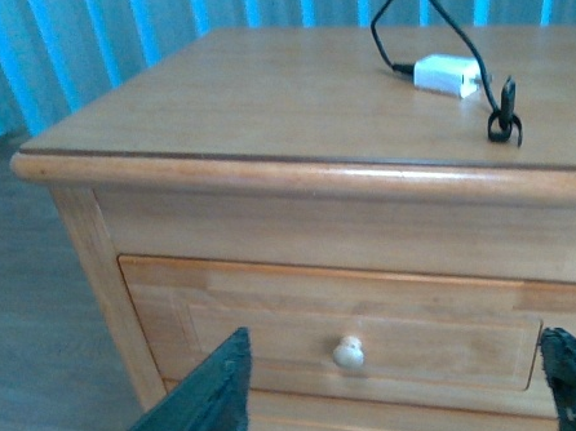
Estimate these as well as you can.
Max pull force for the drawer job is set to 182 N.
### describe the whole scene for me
A light wooden cabinet with a brown top stands in front of a blue striped backdrop, with a drawer facing the camera. A small white box and black cable are on the top. Dark gripper fingers poke in at the lower left and right edges.

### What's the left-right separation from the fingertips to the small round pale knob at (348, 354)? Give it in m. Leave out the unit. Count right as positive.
-0.009

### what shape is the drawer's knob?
It's round, like a little ball.

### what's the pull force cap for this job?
182 N

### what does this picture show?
It's a robot's or gripper's view of a wooden dresser-like cabinet with a closed drawer and some cabling on top.

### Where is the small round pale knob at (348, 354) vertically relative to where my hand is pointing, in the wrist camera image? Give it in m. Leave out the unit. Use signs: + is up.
-0.218

